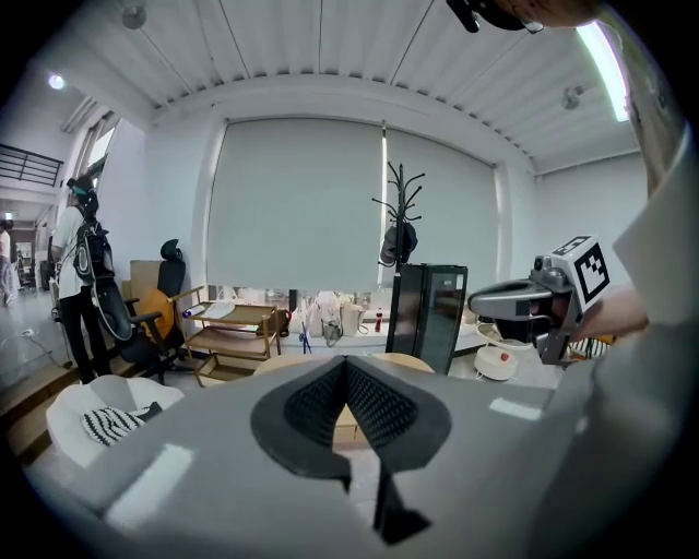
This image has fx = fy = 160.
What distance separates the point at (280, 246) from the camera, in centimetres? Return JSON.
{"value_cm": 149.7}
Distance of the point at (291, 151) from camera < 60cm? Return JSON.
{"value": false}
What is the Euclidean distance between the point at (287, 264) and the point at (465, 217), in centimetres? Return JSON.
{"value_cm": 214.2}
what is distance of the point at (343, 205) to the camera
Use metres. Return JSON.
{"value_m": 1.534}
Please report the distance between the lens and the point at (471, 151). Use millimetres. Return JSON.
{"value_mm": 1602}
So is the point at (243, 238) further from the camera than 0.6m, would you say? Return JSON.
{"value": true}
